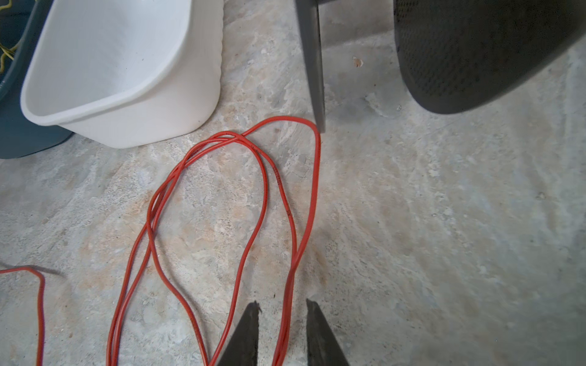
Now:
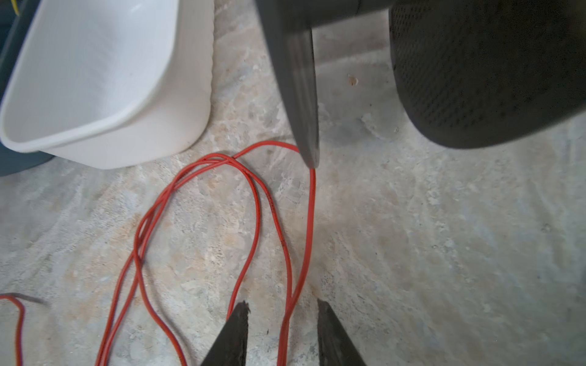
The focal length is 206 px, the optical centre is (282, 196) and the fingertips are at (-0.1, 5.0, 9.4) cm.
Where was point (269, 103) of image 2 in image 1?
[277, 85]
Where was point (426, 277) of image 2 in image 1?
[426, 242]
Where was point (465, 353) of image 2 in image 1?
[461, 311]
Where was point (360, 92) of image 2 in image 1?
[364, 73]
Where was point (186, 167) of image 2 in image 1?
[196, 145]
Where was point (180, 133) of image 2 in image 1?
[192, 111]
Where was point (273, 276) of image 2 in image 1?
[279, 244]
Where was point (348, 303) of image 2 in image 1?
[351, 268]
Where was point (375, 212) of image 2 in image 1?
[378, 184]
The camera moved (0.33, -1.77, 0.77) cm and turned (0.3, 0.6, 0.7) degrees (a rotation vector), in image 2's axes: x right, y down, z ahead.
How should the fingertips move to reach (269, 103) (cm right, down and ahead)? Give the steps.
Match in image 1: (277, 85)
Lens distortion: small, but non-square pixels can throw off triangulation
Estimated depth ≈ 18.3 cm
Right of the camera ≈ -1.1 cm
Down from the camera ≈ -7.8 cm
From the fingertips = (right, down, depth) − fingertips = (-1.1, -7.8, 18.3) − (-0.1, 5.0, 9.4) = (-1.0, -12.8, 8.9) cm
Between the fingers? no
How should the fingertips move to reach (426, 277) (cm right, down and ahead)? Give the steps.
Match in image 1: (426, 242)
Lens distortion: small, but non-square pixels can throw off triangulation
Estimated depth ≈ 12.1 cm
Right of the camera ≈ 8.5 cm
Down from the camera ≈ 4.4 cm
From the fingertips = (right, down, depth) − fingertips = (8.5, 4.4, 12.1) − (-0.1, 5.0, 9.4) = (8.6, -0.6, 2.7) cm
Between the fingers? no
